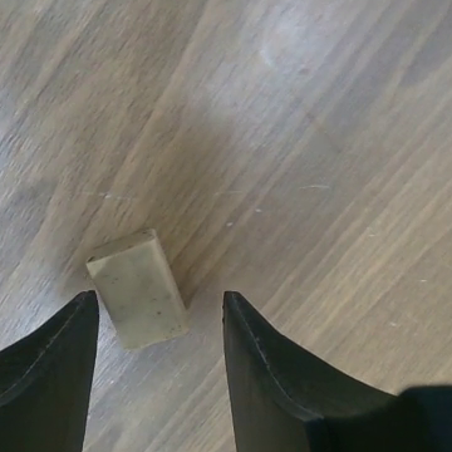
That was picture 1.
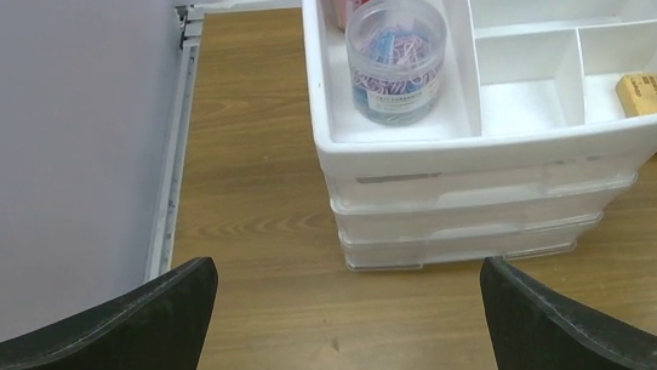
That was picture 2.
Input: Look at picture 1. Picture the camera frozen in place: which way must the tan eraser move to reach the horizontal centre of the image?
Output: Right.
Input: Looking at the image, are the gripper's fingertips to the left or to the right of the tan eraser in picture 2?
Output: Left.
